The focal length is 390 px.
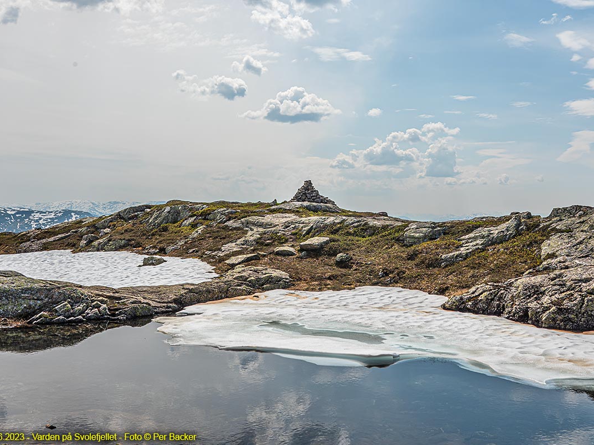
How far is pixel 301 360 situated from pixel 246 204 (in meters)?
62.1

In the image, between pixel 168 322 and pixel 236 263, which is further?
pixel 236 263

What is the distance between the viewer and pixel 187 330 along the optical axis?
18774mm

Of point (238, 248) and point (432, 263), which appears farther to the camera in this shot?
point (238, 248)

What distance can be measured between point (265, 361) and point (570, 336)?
43.3ft

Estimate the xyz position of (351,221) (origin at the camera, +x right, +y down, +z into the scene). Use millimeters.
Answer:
(6110, -144, 44407)

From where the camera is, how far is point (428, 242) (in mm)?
35556

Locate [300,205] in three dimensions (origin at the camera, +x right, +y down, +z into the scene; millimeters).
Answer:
(558, -2738, 64004)

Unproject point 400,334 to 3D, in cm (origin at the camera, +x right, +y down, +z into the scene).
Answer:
(479, 516, 1812)

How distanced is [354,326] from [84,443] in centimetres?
1311

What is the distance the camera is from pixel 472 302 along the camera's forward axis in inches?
866

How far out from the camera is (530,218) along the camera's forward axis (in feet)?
115

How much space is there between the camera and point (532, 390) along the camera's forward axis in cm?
1180

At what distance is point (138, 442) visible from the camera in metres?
8.84

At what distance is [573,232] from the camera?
88.7 feet

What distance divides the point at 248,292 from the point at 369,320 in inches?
387

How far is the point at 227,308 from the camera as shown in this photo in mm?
23282

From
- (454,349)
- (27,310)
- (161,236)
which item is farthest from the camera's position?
(161,236)

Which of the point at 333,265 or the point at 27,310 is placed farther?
the point at 333,265

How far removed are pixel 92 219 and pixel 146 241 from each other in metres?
31.1

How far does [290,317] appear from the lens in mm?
21339

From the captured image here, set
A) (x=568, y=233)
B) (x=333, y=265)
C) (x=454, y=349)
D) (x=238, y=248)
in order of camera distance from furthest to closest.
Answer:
(x=238, y=248)
(x=333, y=265)
(x=568, y=233)
(x=454, y=349)

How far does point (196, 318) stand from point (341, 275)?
522 inches
